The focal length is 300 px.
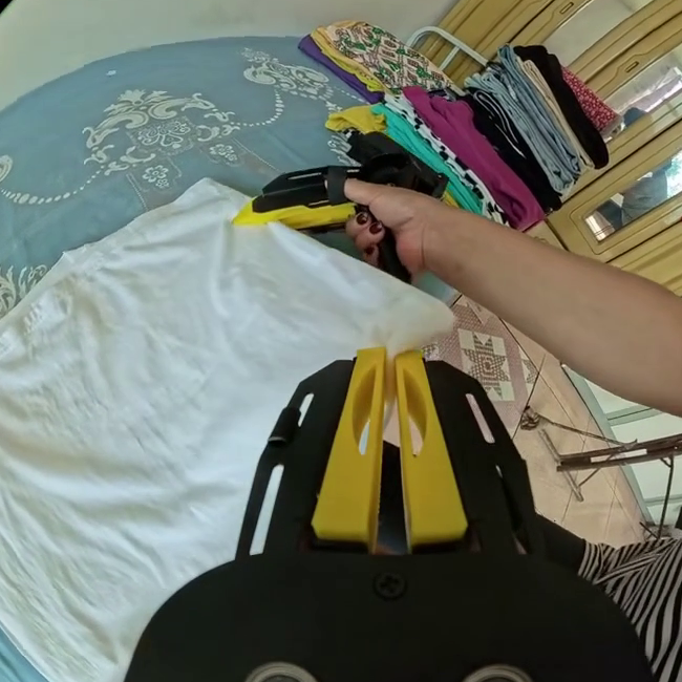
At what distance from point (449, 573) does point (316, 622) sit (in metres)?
0.03

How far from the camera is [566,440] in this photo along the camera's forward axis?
5.837ft

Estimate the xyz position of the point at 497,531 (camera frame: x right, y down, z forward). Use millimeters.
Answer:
(35, 44, 53)

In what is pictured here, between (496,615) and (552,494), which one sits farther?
(552,494)

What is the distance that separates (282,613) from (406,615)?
0.02 m

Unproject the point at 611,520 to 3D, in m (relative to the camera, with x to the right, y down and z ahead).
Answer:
(2.670, 1.814, 1.767)

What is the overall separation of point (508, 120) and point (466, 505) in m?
1.21

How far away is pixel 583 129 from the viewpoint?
604 millimetres

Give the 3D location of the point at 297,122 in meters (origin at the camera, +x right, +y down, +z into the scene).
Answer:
(-0.113, -0.482, 0.555)

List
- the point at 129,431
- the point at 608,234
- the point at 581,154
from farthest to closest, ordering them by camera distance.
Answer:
the point at 608,234
the point at 581,154
the point at 129,431

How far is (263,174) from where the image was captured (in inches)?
17.30

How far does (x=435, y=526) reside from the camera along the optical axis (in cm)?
5.8

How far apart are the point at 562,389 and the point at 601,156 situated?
2.00 meters

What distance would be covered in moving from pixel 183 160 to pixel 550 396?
249.4 cm

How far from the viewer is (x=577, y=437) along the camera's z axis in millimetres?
1838

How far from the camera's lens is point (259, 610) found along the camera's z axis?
4.1cm

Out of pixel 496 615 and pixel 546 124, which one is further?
pixel 546 124

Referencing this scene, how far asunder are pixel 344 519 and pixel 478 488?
35mm

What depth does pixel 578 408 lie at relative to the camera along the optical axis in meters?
2.01

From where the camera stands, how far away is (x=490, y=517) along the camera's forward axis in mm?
56

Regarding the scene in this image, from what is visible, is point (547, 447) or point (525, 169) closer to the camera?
point (525, 169)

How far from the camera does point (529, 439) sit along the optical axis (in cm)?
163.2

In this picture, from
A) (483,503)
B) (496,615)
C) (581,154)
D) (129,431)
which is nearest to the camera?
(496,615)
